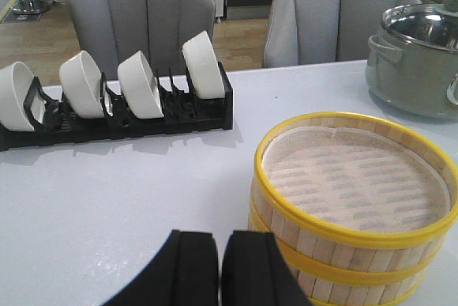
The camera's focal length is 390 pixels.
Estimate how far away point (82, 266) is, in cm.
47.4
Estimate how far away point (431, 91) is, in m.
0.681
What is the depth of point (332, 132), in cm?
52.2
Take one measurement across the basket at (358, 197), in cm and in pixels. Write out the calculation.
Real size: about 20.6 cm
Edge pixels: (255, 156), (433, 258)
Size in pixels = sqrt((433 - 255)^2 + (258 - 156)^2) = 205 px
